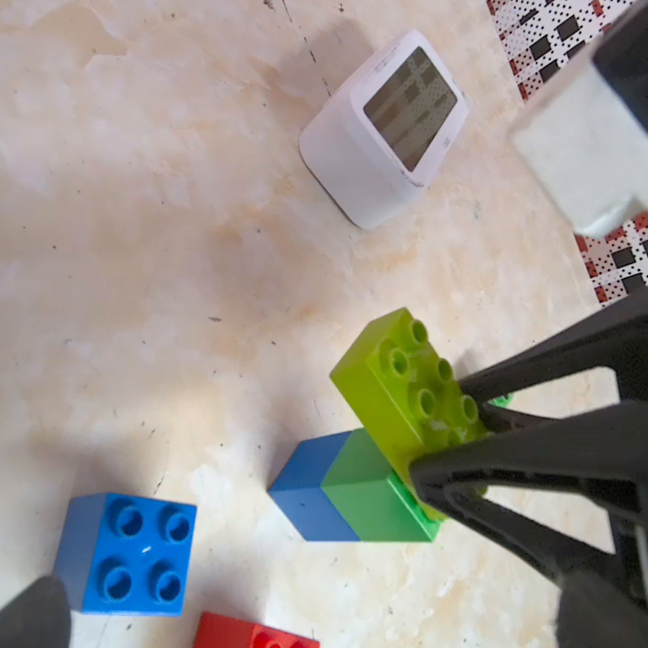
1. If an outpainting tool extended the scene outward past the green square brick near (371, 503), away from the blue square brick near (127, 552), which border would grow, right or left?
right
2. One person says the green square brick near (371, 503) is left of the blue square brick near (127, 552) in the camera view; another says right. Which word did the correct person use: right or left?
right
